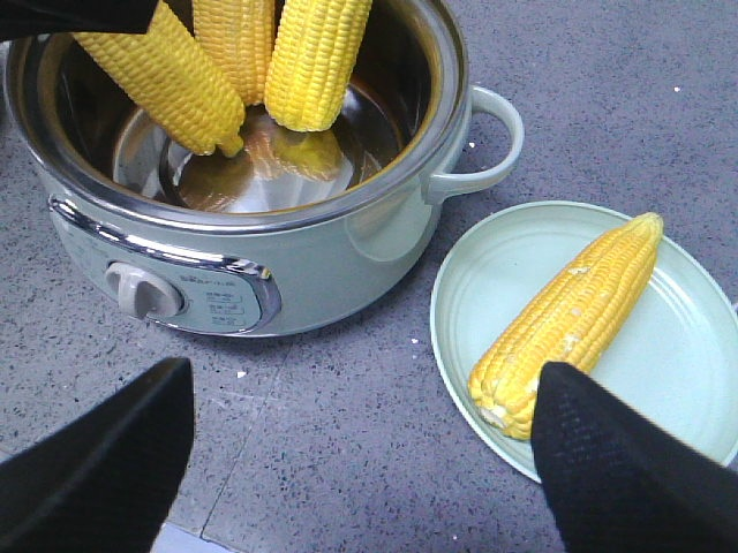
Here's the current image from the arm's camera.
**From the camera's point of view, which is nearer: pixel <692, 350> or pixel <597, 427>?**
Pixel <597, 427>, by the look of it.

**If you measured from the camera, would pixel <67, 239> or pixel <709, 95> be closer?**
Pretty sure it's pixel <67, 239>.

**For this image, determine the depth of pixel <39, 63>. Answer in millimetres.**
Somewhere near 298 millimeters.

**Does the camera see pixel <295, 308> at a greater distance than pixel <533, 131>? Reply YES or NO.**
NO

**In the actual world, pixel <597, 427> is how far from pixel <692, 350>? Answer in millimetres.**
Around 323 millimeters, point to point.

